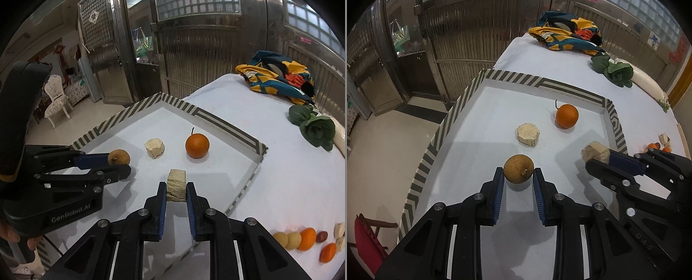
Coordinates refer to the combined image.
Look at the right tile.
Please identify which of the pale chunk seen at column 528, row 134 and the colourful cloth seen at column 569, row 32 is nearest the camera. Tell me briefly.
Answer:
The nearer one is the pale chunk.
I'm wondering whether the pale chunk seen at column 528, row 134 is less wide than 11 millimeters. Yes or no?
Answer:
no
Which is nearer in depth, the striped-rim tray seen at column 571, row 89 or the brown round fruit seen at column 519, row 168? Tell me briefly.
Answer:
Going with the brown round fruit.
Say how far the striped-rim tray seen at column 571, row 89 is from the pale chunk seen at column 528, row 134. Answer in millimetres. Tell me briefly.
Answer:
It comes to 109 millimeters.
